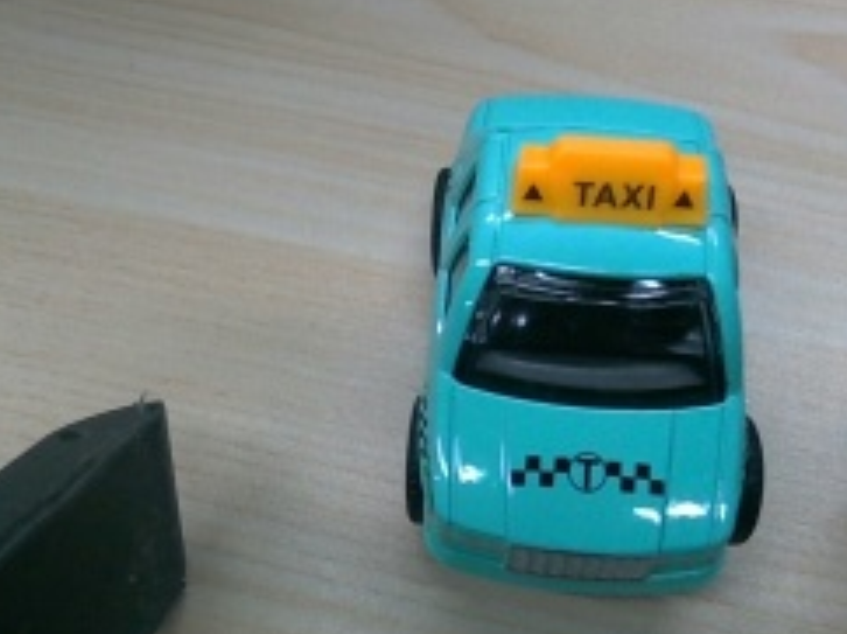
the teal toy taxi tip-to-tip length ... 5cm
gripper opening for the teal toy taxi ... 3cm
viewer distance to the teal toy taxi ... 8cm
